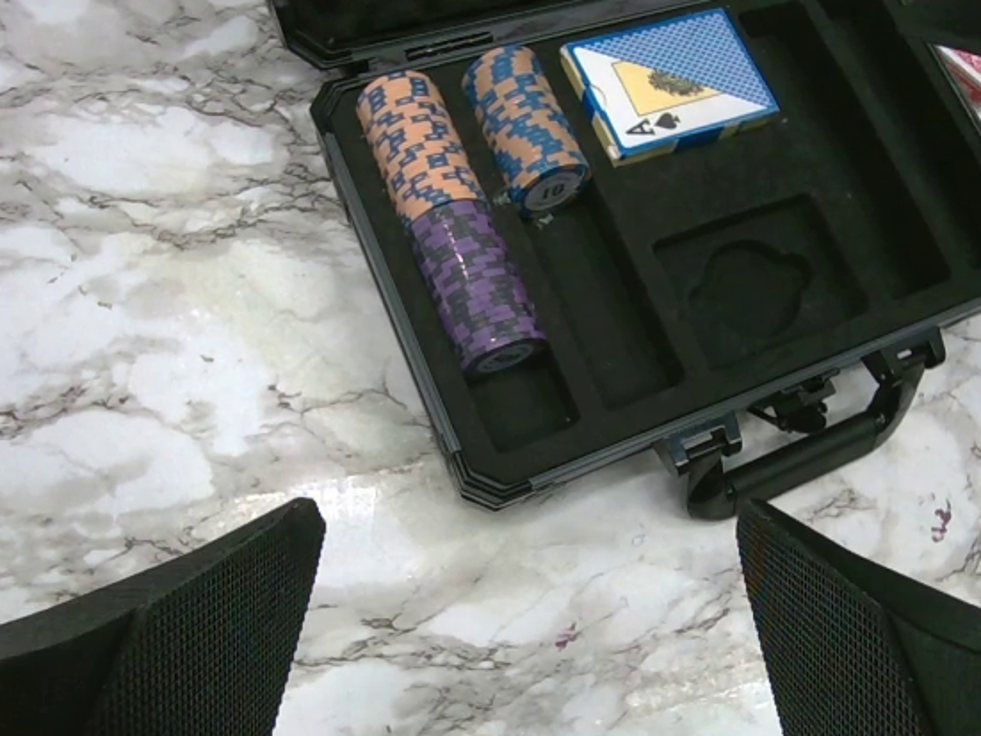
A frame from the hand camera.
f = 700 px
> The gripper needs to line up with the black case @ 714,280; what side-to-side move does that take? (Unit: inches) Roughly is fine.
My estimate is 3 inches to the right.
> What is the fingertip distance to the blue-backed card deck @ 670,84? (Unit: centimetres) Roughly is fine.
The fingertips are 27 centimetres from the blue-backed card deck @ 670,84.
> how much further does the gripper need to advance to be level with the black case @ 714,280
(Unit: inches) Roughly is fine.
Estimated 8 inches.
